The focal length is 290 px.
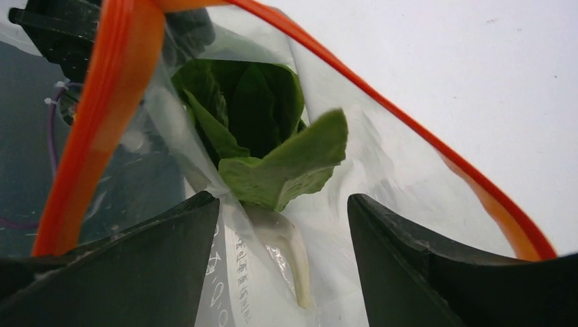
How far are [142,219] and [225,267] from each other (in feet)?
0.382

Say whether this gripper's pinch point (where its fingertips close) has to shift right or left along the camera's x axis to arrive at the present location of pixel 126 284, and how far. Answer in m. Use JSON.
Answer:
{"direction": "left", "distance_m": 0.033}

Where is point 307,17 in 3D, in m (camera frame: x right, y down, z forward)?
(0.029, -0.200, 0.404)

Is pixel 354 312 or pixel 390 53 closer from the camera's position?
pixel 354 312

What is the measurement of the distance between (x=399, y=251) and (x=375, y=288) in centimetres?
2.8

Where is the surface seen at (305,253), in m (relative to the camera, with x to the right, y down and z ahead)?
(0.019, 0.097, 0.310)

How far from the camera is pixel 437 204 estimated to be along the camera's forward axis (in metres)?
0.324

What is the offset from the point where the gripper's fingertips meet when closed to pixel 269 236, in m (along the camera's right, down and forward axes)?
(-0.016, 0.059, 0.160)

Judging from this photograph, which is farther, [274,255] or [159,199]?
[159,199]

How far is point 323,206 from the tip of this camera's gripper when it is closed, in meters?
0.189

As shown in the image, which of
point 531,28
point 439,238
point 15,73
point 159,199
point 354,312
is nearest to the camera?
point 439,238

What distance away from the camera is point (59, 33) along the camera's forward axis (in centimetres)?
25.1

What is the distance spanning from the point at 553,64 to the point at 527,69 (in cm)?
3.1

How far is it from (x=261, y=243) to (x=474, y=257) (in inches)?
10.45

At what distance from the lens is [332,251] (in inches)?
12.53

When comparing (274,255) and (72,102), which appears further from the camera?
(72,102)

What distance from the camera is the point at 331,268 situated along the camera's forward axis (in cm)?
31.3

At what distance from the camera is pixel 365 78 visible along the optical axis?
0.371m

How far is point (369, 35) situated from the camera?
0.389 metres

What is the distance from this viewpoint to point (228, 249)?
317 millimetres

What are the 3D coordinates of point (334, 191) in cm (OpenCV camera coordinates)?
(5.4, 3.3, 33.3)

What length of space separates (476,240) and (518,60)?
233 mm

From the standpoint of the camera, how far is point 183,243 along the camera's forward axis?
0.100 meters

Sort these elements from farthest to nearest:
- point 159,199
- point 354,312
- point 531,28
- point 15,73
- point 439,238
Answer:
point 15,73 → point 531,28 → point 159,199 → point 354,312 → point 439,238

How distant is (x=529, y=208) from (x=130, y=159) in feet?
1.508

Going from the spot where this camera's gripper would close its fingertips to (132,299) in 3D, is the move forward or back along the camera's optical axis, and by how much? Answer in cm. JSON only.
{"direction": "back", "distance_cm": 8.2}

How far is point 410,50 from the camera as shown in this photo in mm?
378
